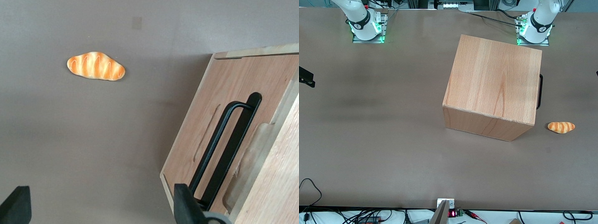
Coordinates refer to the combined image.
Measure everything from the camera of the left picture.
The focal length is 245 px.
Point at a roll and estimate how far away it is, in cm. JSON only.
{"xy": [96, 66], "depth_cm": 56.0}
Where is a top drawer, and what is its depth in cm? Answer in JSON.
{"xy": [260, 133], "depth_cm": 31.5}
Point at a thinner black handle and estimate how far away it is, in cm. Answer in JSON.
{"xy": [211, 146], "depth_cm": 37.2}
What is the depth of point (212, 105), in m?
0.484
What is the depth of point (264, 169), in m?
0.292
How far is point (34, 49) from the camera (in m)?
0.587
